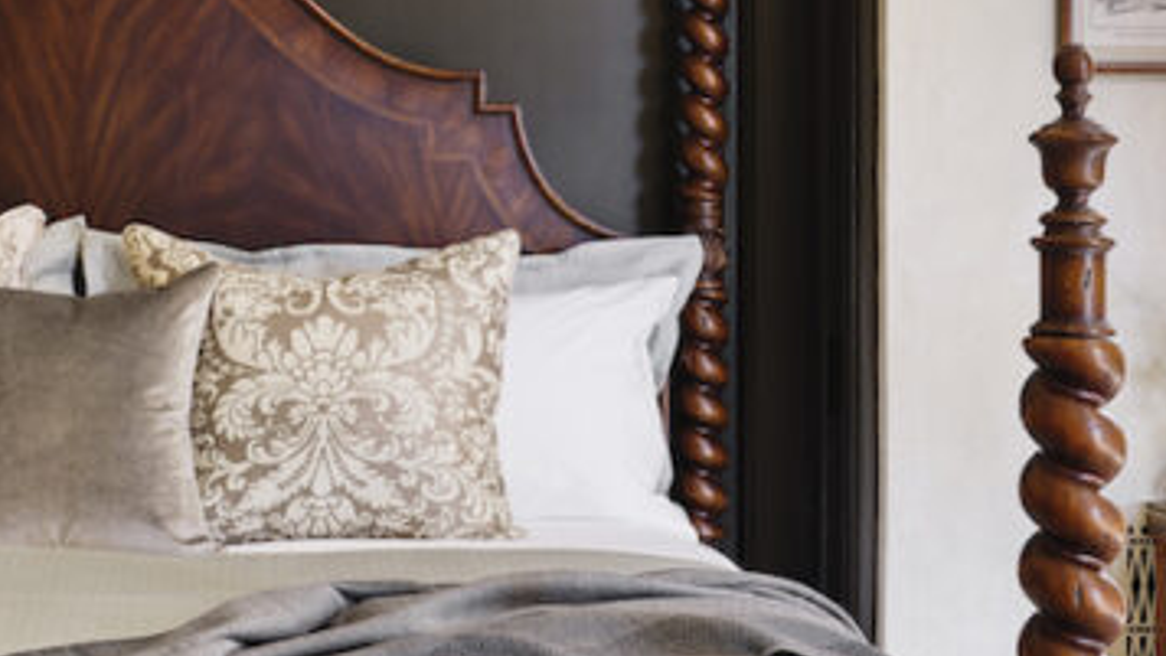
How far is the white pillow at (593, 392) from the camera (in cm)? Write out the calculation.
Edge pixels: (591, 281), (589, 531)
Real size ≈ 37.8 cm
Apparent size = √((591 − 589)² + (531 − 281)²) = 250 px
Focal length ≈ 2410 px
Depth = focal length × real size / apparent size = 2410 × 37.8 / 250 = 364.4 cm
